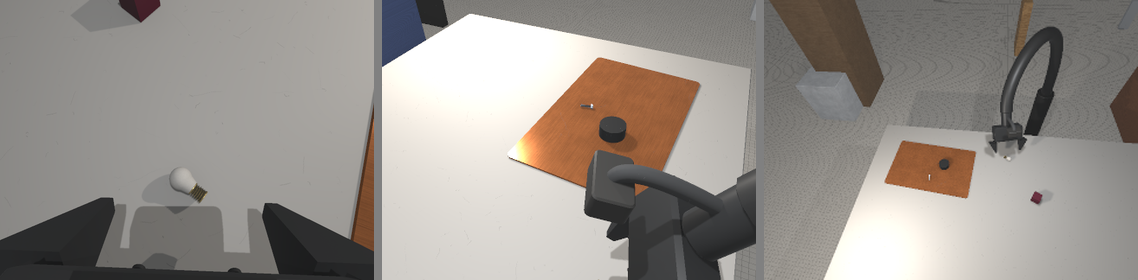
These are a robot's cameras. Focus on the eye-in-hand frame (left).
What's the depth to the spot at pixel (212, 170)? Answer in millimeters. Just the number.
175
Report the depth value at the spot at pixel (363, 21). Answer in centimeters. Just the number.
21.2
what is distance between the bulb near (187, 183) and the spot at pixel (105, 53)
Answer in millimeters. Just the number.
163
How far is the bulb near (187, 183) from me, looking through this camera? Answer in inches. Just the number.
6.1
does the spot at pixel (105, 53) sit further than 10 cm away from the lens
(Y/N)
Y.
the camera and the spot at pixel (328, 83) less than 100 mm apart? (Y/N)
N.
